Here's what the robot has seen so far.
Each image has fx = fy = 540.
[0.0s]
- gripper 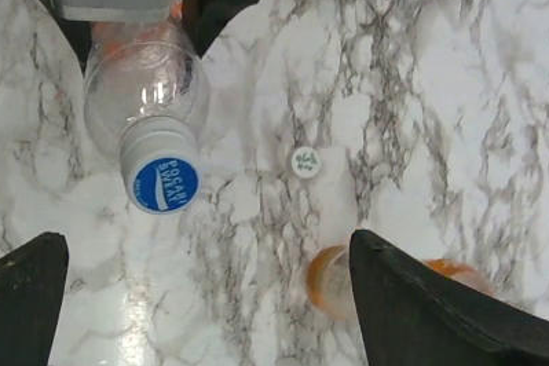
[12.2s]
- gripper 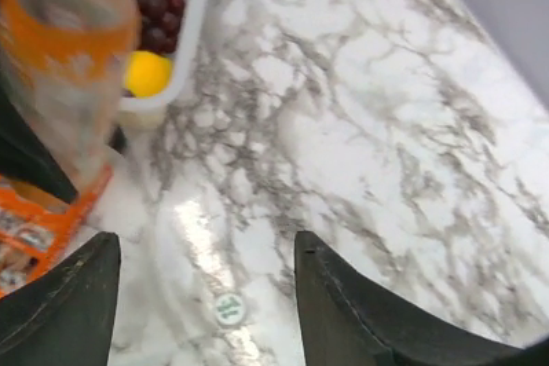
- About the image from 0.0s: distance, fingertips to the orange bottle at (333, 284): 31.4 cm.
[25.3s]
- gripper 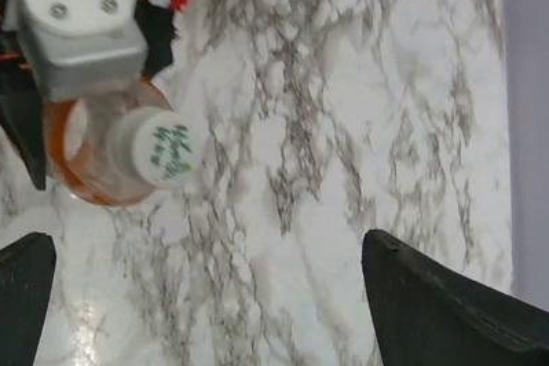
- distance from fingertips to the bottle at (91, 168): 10.1 cm.
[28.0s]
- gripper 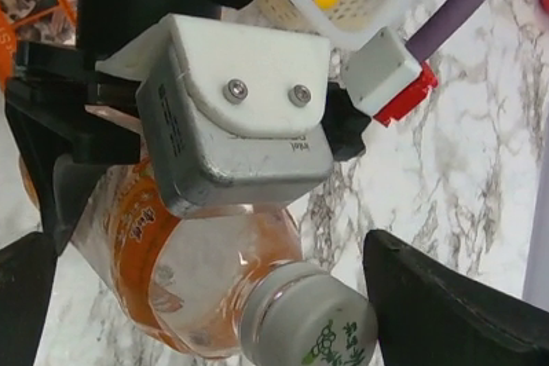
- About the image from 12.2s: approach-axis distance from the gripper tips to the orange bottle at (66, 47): 11.8 cm.
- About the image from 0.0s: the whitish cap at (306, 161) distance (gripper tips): 35.4 cm.
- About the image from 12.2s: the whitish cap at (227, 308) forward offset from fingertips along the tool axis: 14.0 cm.
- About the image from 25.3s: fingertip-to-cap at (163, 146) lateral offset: Left: 1.7 cm.
